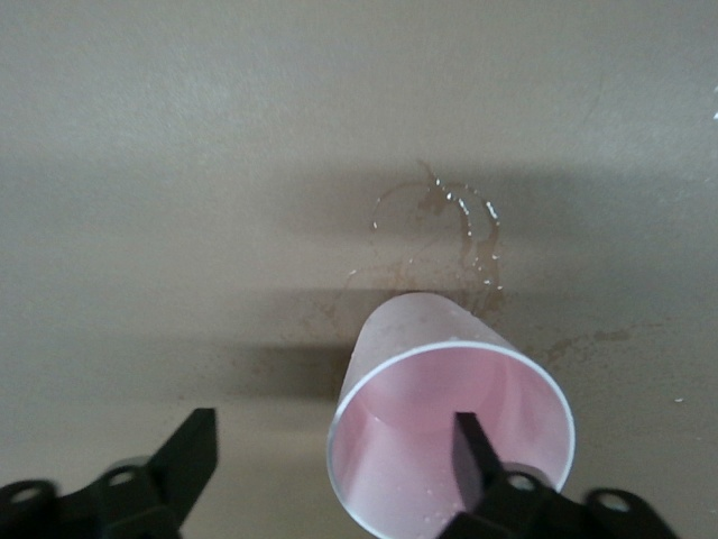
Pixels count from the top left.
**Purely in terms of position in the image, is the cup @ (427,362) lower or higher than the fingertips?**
higher

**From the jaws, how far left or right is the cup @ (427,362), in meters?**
right: 0.043 meters

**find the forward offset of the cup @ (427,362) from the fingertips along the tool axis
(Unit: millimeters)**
around 54 millimeters

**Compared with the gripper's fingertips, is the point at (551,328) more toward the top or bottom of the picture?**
top

